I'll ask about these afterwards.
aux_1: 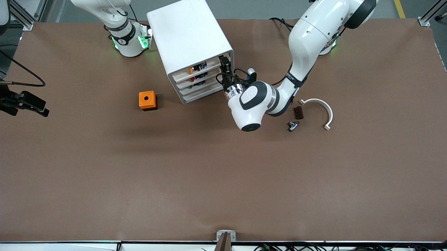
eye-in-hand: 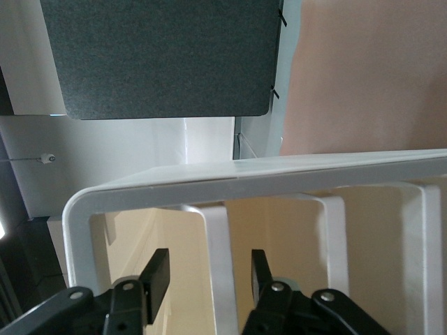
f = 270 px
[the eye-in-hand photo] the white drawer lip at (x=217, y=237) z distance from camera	13.3 centimetres.
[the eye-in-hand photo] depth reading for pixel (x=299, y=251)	20.7 centimetres.
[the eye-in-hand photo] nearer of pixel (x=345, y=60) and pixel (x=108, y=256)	Pixel (x=108, y=256).
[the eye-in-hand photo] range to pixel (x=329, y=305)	10.2 centimetres.
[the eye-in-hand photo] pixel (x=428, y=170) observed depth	15.5 centimetres.
